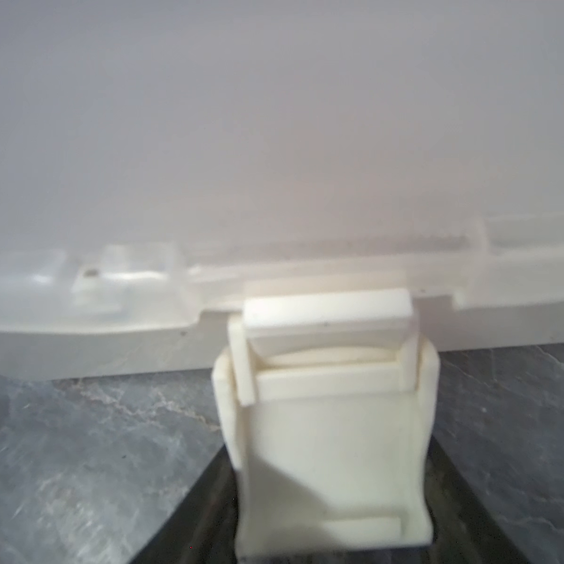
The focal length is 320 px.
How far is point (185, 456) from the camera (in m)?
0.110
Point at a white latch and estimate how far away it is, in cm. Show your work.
Pixel: (328, 367)
Endpoints: (222, 429), (433, 415)
Size in the image = √((433 − 222)² + (429 − 415)²) = 211 px
Actual size ≈ 4.9 cm
Depth = focal length × actual size / size in the image = 320 × 4.9 / 211 = 7.4 cm
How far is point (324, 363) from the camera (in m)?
0.070
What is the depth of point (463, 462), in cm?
10.9
